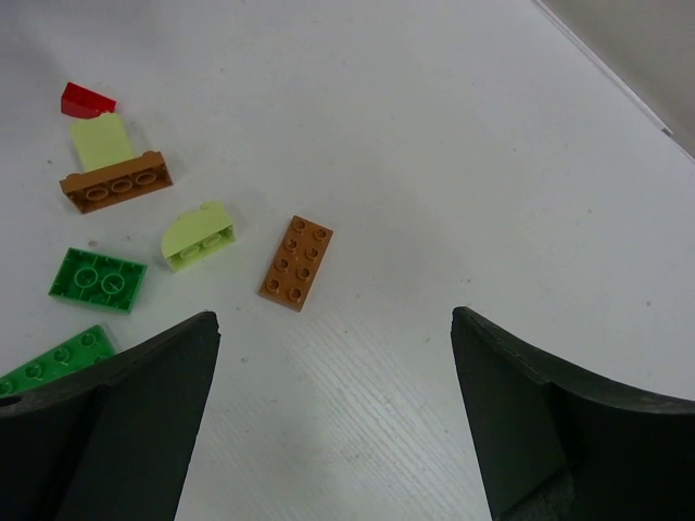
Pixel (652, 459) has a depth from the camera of 0.053 m.
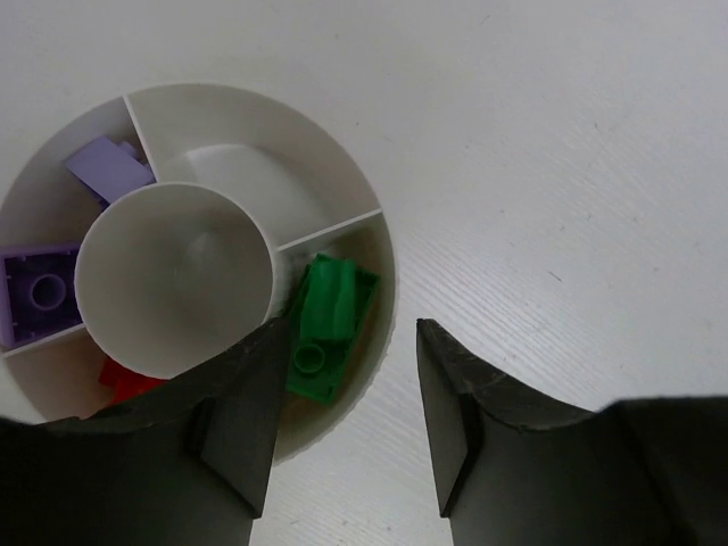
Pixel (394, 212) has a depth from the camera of 0.262 m.
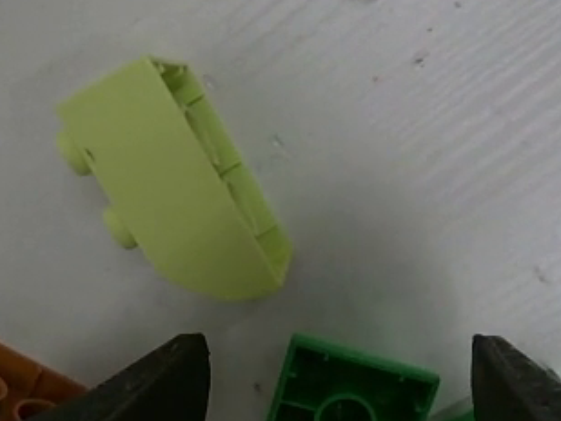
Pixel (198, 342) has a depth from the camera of 0.146 m.
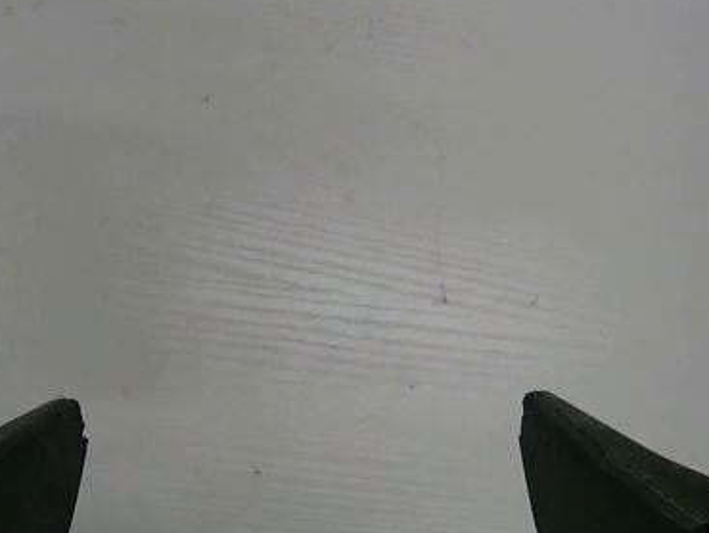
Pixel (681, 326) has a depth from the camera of 0.319 m.
